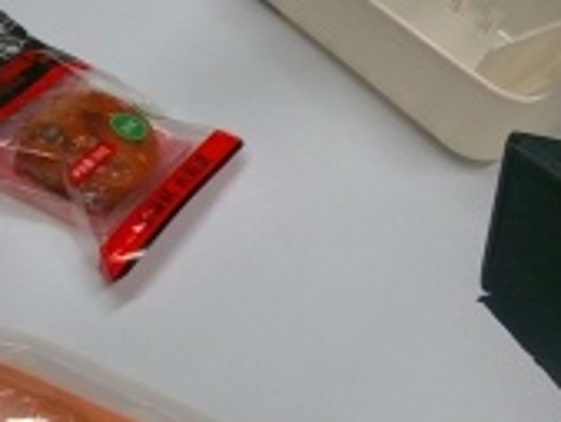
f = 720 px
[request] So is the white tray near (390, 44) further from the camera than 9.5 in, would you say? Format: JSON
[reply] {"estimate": true}
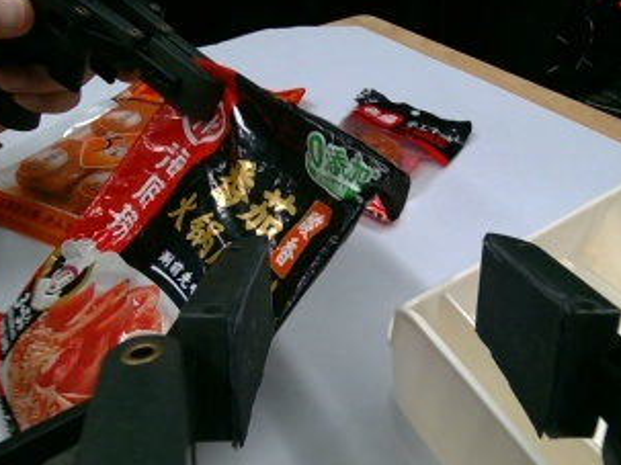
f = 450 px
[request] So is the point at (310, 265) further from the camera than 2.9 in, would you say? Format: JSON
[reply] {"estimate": true}
